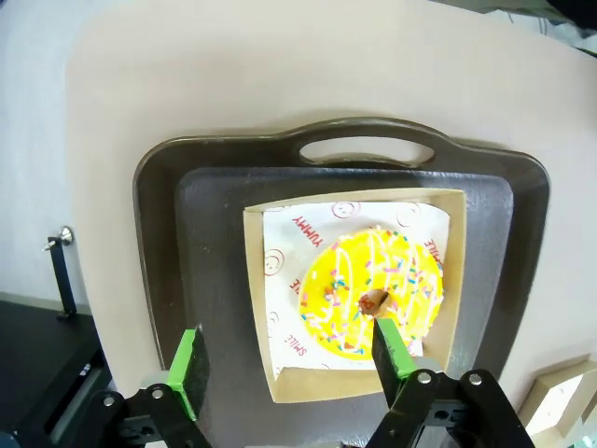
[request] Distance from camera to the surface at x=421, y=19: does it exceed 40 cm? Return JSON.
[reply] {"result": false}
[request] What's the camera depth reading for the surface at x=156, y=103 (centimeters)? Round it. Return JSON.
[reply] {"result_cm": 20}
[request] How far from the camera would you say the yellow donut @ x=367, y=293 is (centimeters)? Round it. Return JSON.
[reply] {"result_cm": 20}
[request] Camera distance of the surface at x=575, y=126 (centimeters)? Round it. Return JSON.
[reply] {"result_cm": 21}
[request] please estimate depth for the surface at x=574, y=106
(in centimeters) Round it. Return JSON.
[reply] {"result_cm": 21}
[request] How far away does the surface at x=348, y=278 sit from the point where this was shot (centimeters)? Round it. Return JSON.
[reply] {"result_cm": 20}
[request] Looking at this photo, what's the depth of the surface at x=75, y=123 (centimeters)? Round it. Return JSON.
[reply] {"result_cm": 20}
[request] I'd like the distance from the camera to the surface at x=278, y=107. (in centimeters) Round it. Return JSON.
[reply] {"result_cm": 21}
